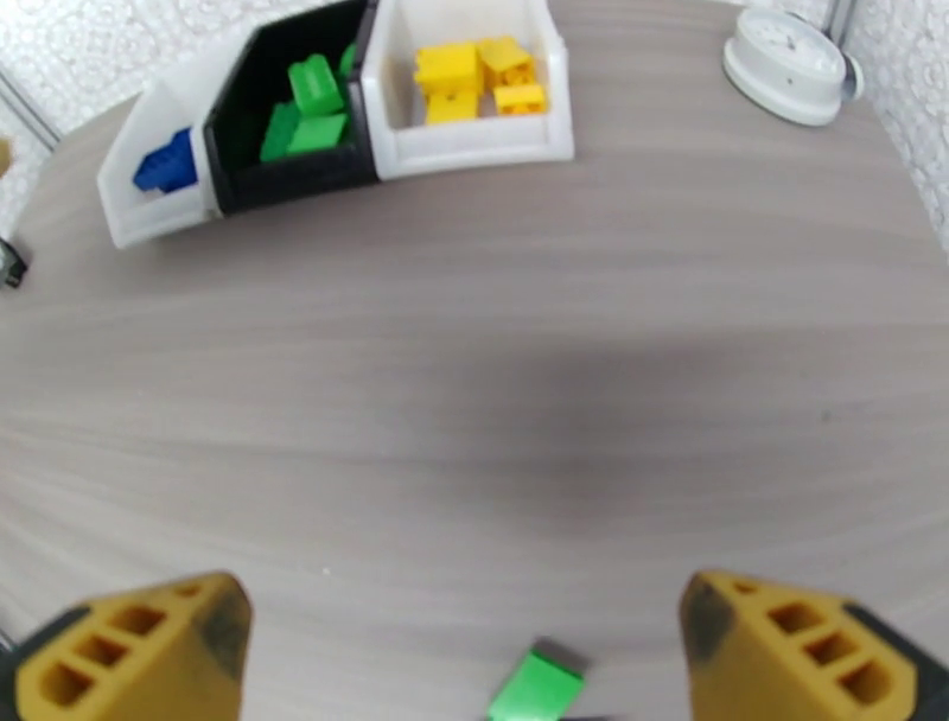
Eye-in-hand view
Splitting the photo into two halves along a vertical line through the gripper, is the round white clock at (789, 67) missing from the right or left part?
left

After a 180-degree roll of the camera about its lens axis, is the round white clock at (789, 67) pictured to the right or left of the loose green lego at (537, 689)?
left

